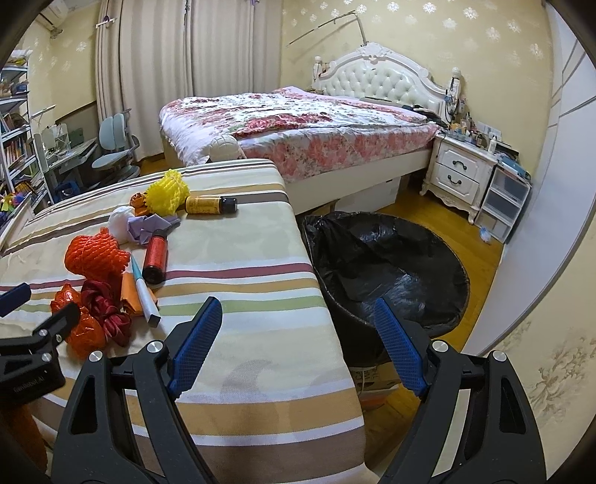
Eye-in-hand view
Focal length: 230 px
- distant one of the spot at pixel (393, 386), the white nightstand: The white nightstand
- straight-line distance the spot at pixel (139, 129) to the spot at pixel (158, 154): 44.8 cm
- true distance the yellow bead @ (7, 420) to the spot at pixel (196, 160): Not in this picture
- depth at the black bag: 43.4 cm
